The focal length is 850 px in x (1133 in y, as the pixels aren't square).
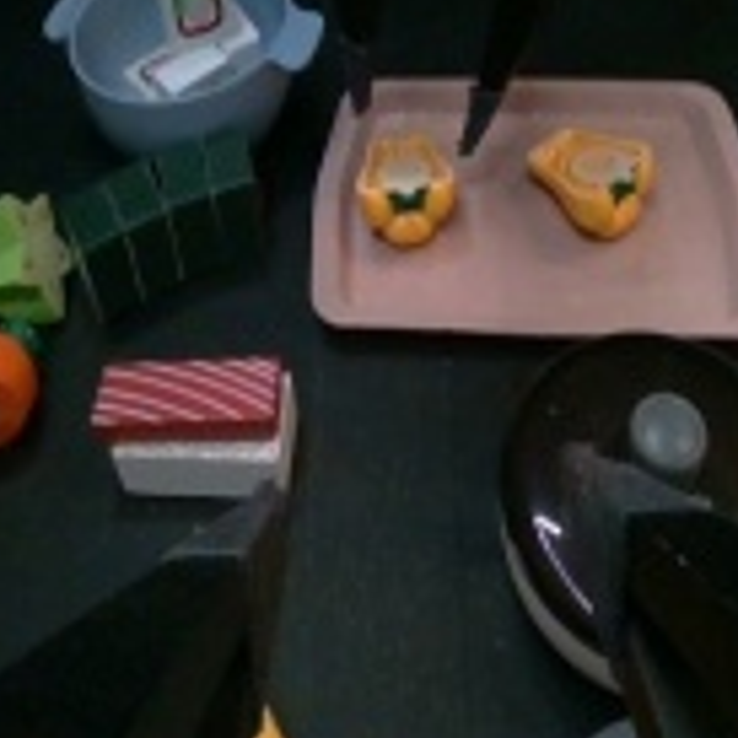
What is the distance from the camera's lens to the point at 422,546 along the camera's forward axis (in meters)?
0.354

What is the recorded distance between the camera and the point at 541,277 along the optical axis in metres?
0.429

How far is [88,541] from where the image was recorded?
36.8 centimetres

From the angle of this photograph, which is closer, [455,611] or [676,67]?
[455,611]

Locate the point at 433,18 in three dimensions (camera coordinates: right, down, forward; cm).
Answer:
(4.4, -17.6, 56.4)

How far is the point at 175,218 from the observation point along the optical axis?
421 mm

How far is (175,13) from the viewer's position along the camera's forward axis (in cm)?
48.5

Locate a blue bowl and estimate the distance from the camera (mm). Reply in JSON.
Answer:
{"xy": [185, 45], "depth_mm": 496}

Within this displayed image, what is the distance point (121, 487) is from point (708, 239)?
30.6 cm

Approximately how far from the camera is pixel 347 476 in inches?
14.76

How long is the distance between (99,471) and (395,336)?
14.5 centimetres

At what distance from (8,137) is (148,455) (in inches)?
9.78

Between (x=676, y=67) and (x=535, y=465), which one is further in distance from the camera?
(x=676, y=67)

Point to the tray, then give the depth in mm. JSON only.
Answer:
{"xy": [503, 282], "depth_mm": 430}

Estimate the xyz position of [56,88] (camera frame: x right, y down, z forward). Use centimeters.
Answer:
(-20.0, -13.5, 55.1)

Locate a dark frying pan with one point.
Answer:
(697,487)

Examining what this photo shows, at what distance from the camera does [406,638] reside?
333 mm

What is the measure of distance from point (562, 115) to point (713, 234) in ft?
0.356

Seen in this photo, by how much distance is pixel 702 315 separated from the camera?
406 mm
